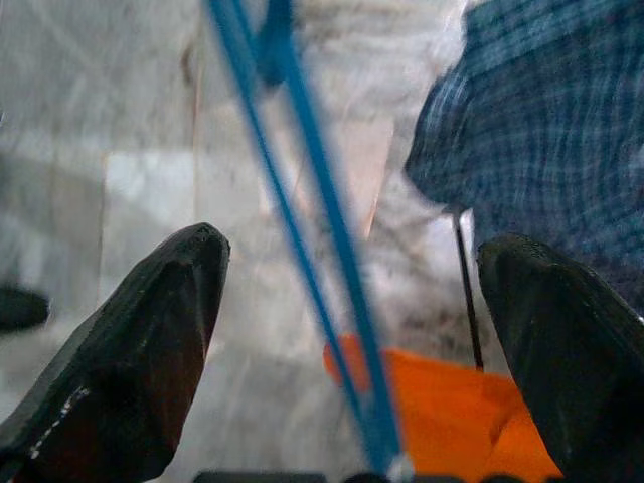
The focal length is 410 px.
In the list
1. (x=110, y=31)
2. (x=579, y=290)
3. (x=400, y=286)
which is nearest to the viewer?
(x=579, y=290)

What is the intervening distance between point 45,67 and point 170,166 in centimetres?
24.5

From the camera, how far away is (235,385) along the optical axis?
73.0cm

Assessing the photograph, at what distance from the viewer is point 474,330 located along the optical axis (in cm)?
100.9

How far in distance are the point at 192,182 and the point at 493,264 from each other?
72.6 centimetres

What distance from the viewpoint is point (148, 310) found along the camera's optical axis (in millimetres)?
65

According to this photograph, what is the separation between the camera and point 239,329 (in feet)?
2.456

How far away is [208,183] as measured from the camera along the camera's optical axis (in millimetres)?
772

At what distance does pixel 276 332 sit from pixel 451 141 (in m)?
0.506

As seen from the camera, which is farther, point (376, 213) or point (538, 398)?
point (376, 213)

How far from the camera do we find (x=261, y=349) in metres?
0.761

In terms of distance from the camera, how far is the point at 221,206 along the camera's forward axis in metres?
0.775

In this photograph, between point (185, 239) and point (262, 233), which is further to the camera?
point (262, 233)

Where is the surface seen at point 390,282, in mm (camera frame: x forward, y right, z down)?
(925, 160, 102)

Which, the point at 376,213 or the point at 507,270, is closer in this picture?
the point at 507,270

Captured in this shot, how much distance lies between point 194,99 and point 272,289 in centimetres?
39.6

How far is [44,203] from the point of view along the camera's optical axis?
25.49 inches

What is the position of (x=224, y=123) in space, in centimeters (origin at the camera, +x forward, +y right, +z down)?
(80.8, -18.7, -22.4)

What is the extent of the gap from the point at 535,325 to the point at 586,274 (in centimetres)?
1.3

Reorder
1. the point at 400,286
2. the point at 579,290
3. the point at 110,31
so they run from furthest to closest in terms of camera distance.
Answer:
the point at 400,286, the point at 110,31, the point at 579,290

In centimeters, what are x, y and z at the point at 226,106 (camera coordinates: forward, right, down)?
(81.6, -18.6, -26.1)

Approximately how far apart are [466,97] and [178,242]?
1.180 feet

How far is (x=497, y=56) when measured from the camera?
1.100 ft
